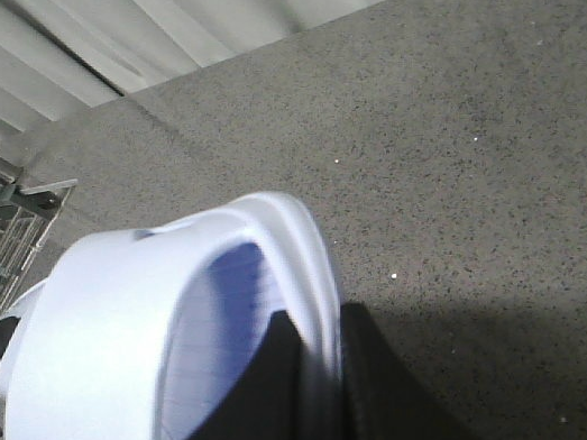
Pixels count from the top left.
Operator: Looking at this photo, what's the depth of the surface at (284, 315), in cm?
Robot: ~11.1 centimeters
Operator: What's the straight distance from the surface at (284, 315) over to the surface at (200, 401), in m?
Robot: ~0.048 meters
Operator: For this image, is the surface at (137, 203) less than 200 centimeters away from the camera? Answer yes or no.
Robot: Yes
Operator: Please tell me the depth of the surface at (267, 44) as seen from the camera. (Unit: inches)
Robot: ~29.8 inches
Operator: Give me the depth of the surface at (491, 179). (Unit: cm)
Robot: ~41.0 centimeters
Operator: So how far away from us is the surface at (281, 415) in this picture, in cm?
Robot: ~7.6 centimeters
